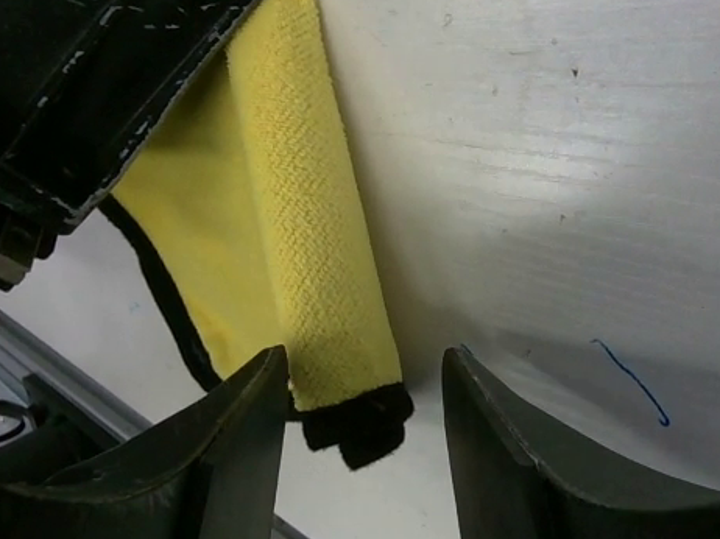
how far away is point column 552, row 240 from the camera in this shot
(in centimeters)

Around 13.6 centimeters.

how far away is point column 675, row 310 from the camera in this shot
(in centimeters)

Around 12.2 centimeters.

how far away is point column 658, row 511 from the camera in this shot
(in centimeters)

Around 4.3 centimeters.

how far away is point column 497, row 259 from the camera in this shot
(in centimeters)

Around 14.9 centimeters.

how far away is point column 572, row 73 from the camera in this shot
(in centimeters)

Around 12.1 centimeters.

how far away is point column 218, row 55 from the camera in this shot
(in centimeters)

Around 17.2 centimeters.

